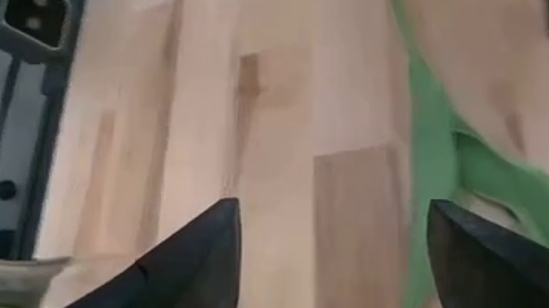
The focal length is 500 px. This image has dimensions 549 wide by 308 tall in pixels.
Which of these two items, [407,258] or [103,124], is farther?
[103,124]

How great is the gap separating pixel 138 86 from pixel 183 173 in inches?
2.88

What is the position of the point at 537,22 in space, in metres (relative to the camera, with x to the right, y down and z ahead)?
(0.105, -0.053, 0.190)

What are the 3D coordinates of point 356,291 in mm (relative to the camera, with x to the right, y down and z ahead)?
(32, 54, 194)

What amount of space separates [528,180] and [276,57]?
13.5cm

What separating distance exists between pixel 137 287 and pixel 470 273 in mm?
54

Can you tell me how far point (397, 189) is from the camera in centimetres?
19.9

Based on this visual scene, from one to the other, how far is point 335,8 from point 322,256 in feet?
0.399

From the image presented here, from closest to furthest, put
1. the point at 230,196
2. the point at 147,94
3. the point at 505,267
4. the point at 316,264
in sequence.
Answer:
the point at 505,267 → the point at 316,264 → the point at 230,196 → the point at 147,94

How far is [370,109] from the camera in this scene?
0.216 m

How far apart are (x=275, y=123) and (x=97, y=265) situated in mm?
123

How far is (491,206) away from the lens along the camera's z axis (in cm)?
17.7

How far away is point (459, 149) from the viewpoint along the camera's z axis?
0.597ft

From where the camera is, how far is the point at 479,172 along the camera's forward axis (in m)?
0.178

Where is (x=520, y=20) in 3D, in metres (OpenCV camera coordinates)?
(0.100, -0.054, 0.194)

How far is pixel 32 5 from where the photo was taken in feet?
1.057

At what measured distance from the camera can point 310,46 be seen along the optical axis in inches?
9.62

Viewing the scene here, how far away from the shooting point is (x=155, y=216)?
26.0cm

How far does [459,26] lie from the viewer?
0.207 m

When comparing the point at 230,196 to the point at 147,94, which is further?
the point at 147,94

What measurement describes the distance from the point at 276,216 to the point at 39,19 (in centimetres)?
21.7

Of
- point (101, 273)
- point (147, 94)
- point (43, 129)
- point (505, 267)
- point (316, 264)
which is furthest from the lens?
point (43, 129)
